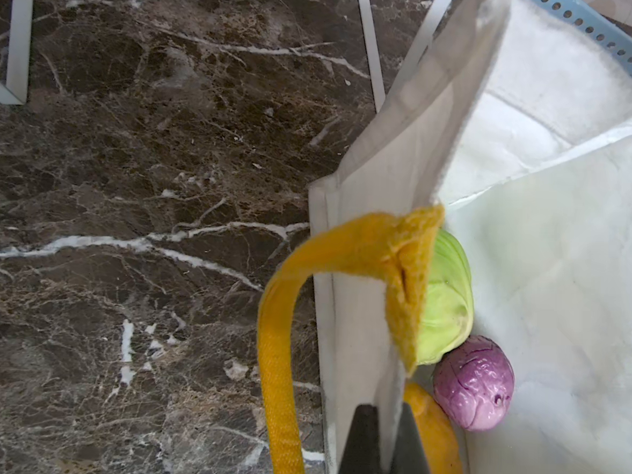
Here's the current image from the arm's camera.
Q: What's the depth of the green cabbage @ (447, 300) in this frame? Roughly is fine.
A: 23 cm
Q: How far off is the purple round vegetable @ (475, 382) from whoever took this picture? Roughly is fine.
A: 24 cm
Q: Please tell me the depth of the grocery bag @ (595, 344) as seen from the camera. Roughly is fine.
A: 21 cm
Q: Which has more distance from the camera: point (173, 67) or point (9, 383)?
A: point (173, 67)
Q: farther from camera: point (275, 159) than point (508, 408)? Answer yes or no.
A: yes
